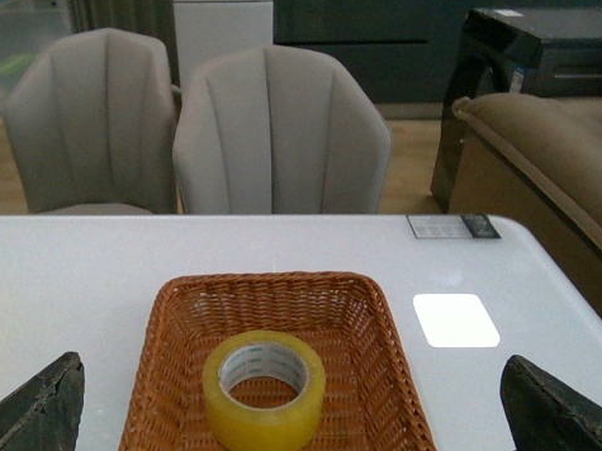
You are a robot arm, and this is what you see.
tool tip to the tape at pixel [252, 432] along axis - 8.4 inches.
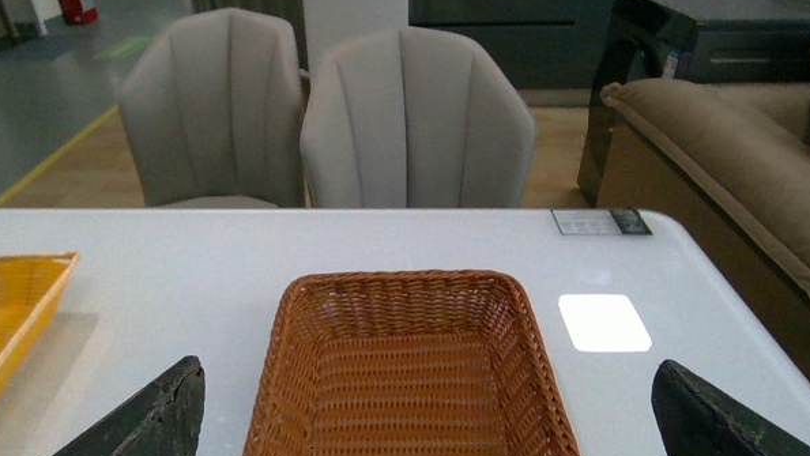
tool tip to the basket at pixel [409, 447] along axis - 9.5 inches.
